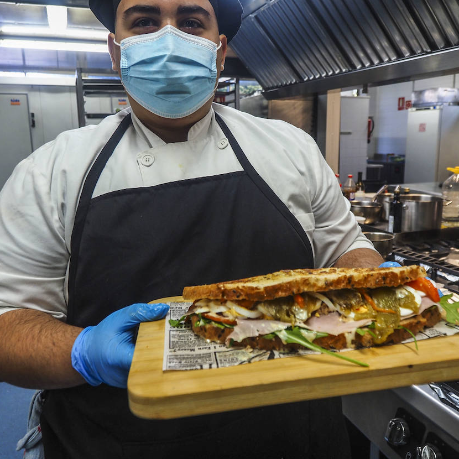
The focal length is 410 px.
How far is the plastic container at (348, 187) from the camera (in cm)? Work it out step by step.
Edges: (347, 175), (353, 200)
Actual size ≈ 26.7 cm
Apparent size = √((353 − 347)² + (200 − 175)²) = 26 px
Distance from the camera = focal length × actual size ÷ apparent size = 410 × 26.7 ÷ 26 = 421.0 cm
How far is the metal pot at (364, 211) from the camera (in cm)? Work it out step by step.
Edges: (350, 210), (382, 211)
Actual size ≈ 25.9 cm
Apparent size = √((382 − 350)² + (211 − 210)²) = 32 px
Distance from the camera = focal length × actual size ÷ apparent size = 410 × 25.9 ÷ 32 = 331.8 cm
